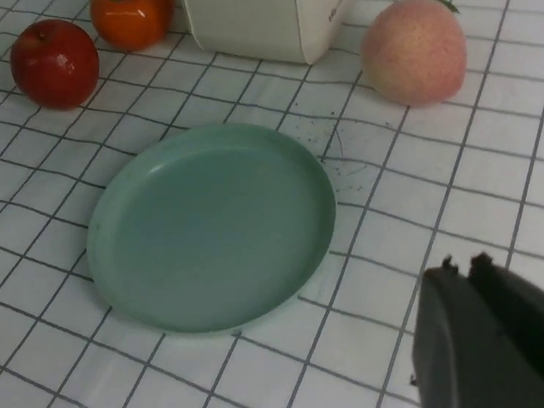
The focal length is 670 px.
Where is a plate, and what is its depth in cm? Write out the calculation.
Location: (212, 225)
Edge pixels: (96, 287), (325, 172)
Size in pixels = sqrt((325 - 96)^2 + (287 - 172)^2) = 256 px
Physical size ≈ 18.7 cm
Distance = focal length * physical size / size in pixels = 670 * 18.7 / 256 = 48.9 cm
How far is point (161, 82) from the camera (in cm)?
63.6
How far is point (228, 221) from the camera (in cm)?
50.0
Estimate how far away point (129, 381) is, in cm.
43.6
